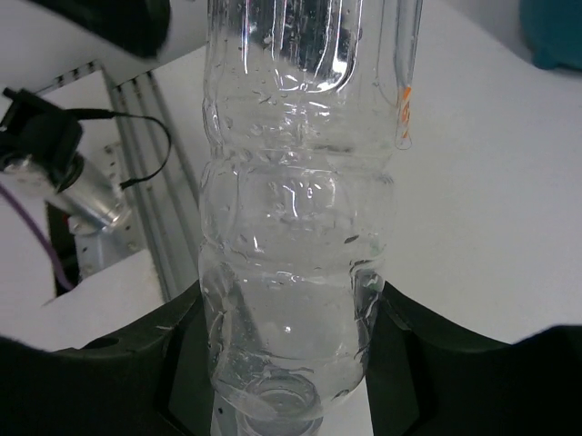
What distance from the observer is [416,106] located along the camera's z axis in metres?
0.47

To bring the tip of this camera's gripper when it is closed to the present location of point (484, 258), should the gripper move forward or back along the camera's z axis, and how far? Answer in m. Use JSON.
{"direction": "forward", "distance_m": 0.211}

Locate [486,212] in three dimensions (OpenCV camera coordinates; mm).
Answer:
(206, -9, 383)

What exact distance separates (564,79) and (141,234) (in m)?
0.57

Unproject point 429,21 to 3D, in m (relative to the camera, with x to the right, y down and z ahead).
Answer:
(0.207, -0.307, 0.546)

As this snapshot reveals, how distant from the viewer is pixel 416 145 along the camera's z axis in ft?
1.45

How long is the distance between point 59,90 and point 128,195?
1.052 feet

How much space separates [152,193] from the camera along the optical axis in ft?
1.60

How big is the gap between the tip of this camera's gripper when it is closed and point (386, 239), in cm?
26.2

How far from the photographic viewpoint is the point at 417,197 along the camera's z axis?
1.333ft

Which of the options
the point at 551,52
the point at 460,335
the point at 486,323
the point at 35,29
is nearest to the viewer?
the point at 460,335

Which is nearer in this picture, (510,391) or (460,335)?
(510,391)

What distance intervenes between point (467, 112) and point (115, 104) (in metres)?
0.55

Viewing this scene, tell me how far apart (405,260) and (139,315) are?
0.29 meters

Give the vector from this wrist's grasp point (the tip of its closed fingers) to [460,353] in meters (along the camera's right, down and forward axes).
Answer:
(0.028, -0.002, -0.092)

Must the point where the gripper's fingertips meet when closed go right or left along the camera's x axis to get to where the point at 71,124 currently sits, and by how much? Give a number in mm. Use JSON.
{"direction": "left", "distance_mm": 228}

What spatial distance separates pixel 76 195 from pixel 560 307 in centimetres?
51.3

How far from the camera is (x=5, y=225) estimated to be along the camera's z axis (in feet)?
1.64

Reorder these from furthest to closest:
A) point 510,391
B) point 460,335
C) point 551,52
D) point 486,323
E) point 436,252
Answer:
point 551,52 → point 436,252 → point 486,323 → point 460,335 → point 510,391

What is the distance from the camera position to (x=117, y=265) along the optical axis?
424mm

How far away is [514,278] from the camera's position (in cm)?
34.6

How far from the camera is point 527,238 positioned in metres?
0.36

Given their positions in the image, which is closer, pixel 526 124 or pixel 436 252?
pixel 436 252

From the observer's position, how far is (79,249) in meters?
0.44

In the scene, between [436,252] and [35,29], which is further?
[35,29]

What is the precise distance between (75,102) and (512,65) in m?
0.68

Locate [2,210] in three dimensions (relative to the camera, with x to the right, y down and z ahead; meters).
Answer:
(-0.426, -0.015, 0.514)
